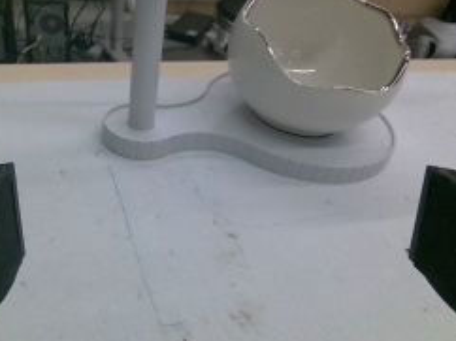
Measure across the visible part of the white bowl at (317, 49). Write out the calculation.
Actual size ≈ 12.8 cm
Edges: (243, 7), (384, 107)
Size in the image = √((384 − 243)² + (107 − 7)²) = 173 px
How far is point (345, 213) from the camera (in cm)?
28.3
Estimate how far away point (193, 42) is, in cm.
225.4
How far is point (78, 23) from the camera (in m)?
2.25
